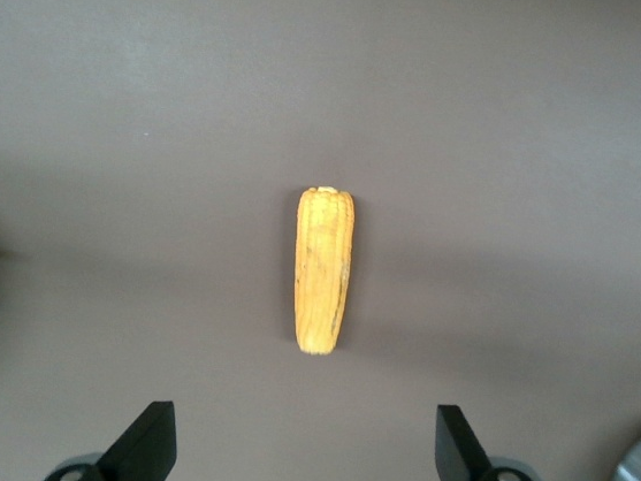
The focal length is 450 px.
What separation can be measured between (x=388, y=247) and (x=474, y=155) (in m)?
0.117

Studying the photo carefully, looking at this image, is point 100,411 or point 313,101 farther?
point 100,411

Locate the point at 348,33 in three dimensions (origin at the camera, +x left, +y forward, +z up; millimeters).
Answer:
(-25, 394, 181)

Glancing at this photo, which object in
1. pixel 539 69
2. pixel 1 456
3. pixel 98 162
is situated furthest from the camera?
pixel 1 456

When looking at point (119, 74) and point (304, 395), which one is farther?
point (304, 395)

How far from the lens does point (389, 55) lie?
0.396 metres

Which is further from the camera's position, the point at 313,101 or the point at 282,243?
the point at 282,243

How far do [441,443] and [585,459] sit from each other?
0.444 metres

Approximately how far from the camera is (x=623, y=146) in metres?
0.399

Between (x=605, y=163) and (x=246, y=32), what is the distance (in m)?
0.348

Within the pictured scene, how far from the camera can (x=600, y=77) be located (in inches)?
15.30

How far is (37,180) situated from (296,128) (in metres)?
0.253

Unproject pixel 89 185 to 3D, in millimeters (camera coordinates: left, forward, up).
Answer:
(220, 433, 52)

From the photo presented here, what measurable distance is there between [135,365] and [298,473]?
21.2 centimetres

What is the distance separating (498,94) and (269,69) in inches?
8.14

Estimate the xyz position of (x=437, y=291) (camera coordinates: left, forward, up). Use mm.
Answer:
(-116, 435, -51)

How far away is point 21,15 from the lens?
0.406 m

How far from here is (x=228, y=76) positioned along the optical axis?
1.333 ft

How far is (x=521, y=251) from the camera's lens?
0.423m

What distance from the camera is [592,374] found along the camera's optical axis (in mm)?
444

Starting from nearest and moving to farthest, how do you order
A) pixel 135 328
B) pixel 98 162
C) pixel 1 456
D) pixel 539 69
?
pixel 539 69
pixel 98 162
pixel 135 328
pixel 1 456

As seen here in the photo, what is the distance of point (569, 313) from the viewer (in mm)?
432

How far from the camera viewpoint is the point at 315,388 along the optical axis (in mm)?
462
